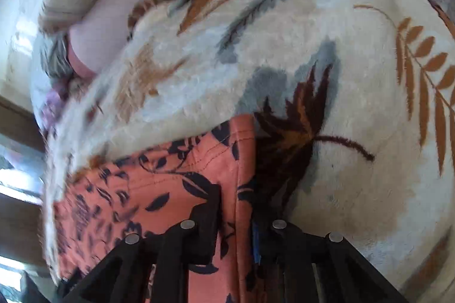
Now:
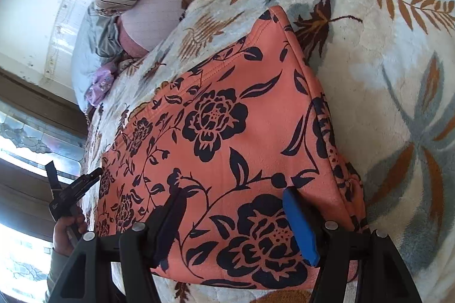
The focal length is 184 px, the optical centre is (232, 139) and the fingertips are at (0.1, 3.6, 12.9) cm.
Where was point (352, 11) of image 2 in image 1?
[364, 130]
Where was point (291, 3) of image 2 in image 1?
[257, 64]
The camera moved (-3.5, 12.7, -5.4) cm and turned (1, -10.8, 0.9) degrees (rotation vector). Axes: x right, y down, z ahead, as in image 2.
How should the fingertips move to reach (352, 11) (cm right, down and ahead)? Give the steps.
Same point in image 1: (364, 130)
Lens distortion: too large to triangulate
Depth ≈ 12.5 cm
Right of the camera ≈ 12.7 cm
Down from the camera ≈ -13.6 cm
Offset = (right, down, depth) - fingertips = (12.7, -13.6, 12.5) - (0.1, 3.6, 12.9) = (12.6, -17.2, -0.4) cm
Would closing now pinch that exact spot? no
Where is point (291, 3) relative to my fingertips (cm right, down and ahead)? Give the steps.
Same point in image 1: (257, 64)
Lens distortion: too large to triangulate
Depth ≈ 19.3 cm
Right of the camera ≈ 8.2 cm
Down from the camera ≈ -19.1 cm
Offset = (right, down, depth) - fingertips = (8.2, -19.1, 19.3) - (0.1, 3.6, 12.9) = (8.1, -22.7, 6.4) cm
Would closing now pinch that exact spot? no
